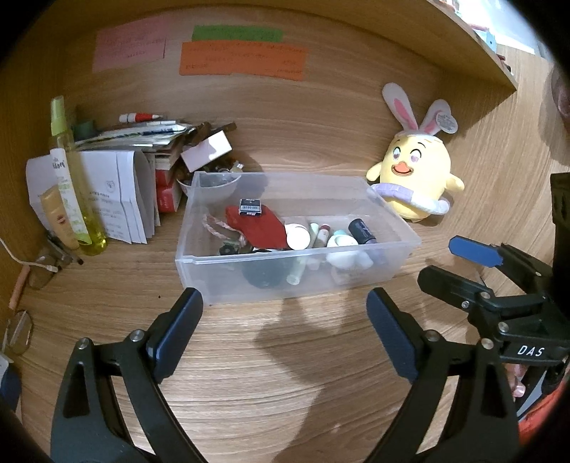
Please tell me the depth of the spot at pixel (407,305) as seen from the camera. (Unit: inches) ~9.2 in
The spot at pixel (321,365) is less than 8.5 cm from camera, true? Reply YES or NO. NO
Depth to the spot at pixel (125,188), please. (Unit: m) ~0.203 m
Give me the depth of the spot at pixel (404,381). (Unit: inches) ~6.1 in
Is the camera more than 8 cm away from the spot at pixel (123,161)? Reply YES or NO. YES
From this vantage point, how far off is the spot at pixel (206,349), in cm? ~17.0 cm
